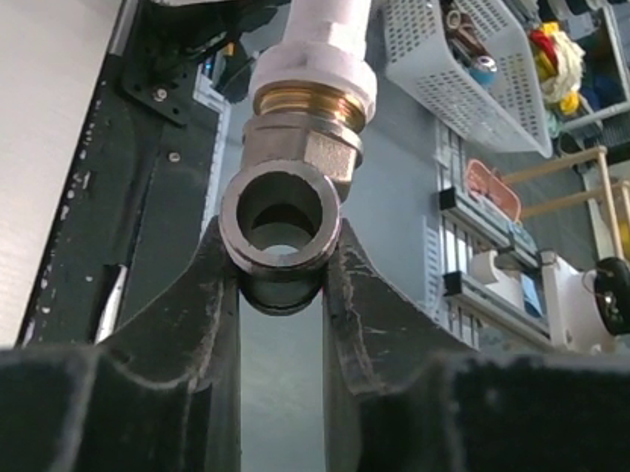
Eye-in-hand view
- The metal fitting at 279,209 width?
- Around 1.9 centimetres across.
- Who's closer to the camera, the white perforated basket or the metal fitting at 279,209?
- The metal fitting, by the look of it.
